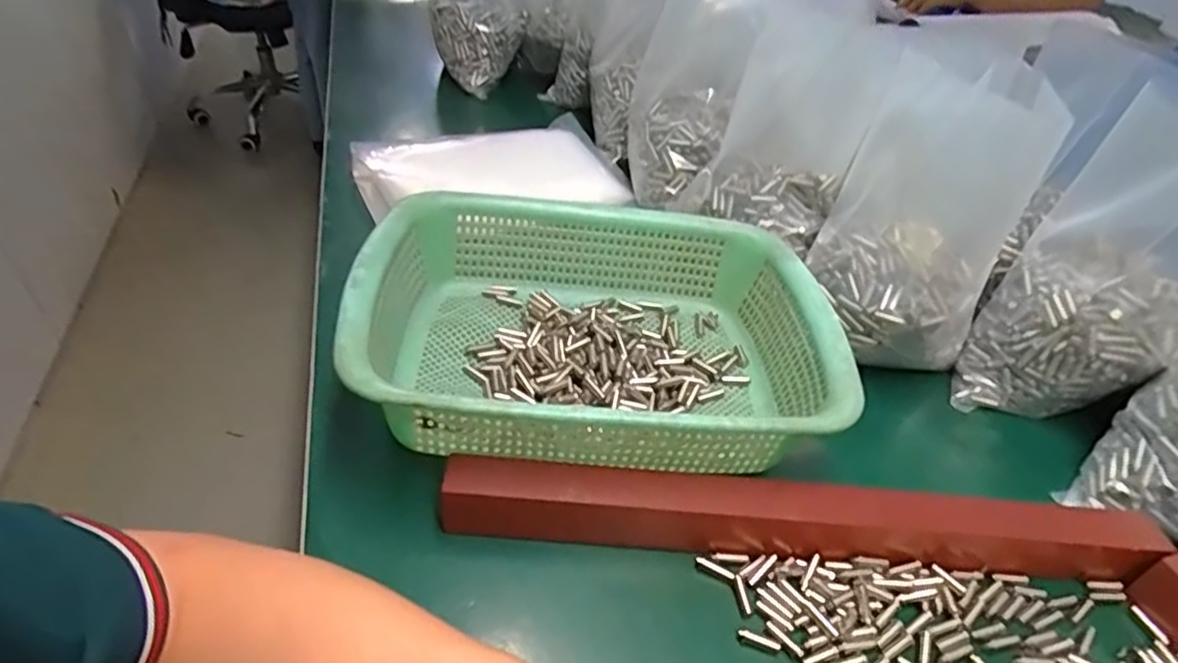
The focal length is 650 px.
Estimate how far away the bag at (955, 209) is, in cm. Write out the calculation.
Opposite edges: (1010, 57), (858, 362)
Actual size ≈ 24.3 cm
Size in the image = √((1010 − 858)² + (362 − 57)²) = 341 px
Depth = focal length × actual size / size in the image = 650 × 24.3 / 341 = 46.3 cm
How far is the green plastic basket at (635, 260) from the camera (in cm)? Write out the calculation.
Opposite edges: (335, 326), (856, 363)
Actual size ≈ 34.9 cm
Size in the image = √((856 − 335)² + (363 − 326)²) = 522 px
Depth = focal length × actual size / size in the image = 650 × 34.9 / 522 = 43.5 cm
